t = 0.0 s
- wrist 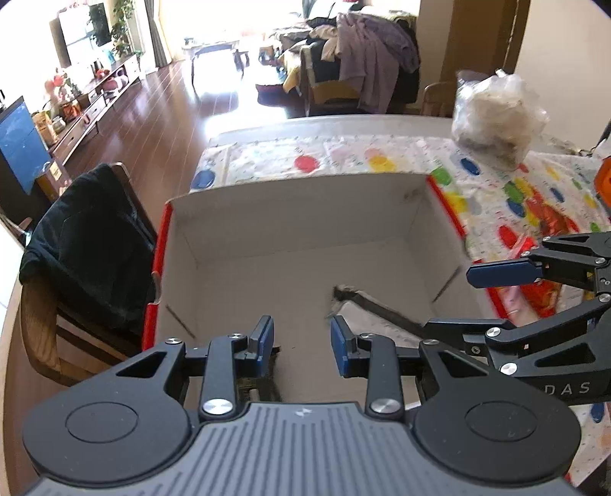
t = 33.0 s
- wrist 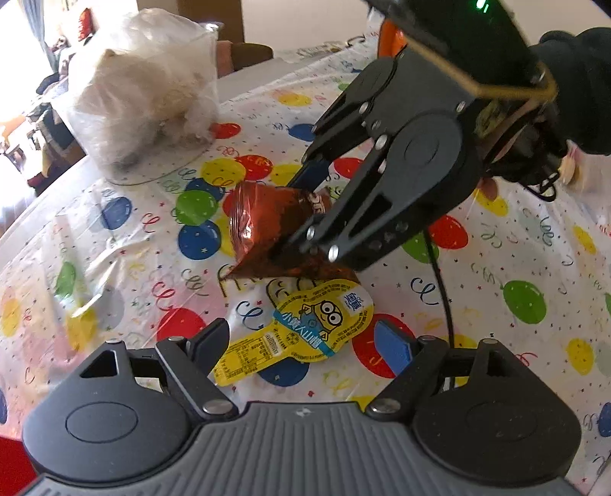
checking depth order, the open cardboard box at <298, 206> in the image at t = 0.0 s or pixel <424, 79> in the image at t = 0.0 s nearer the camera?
the open cardboard box at <298, 206> in the image at t = 0.0 s
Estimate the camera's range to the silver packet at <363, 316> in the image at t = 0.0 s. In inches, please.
Looks like 10.9 inches.
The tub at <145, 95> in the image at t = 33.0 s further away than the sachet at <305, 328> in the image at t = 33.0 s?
Yes.
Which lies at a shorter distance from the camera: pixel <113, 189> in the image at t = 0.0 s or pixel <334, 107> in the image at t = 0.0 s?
Pixel <113, 189> in the image at t = 0.0 s, it seems.
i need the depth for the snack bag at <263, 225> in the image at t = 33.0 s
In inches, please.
I'd estimate 7.0 inches.
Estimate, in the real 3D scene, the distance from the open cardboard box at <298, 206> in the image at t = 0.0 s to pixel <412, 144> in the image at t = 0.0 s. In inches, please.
Roughly 13.5 inches in a straight line.
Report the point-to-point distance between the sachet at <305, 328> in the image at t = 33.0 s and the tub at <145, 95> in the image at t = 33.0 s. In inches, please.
Approximately 10.3 inches.
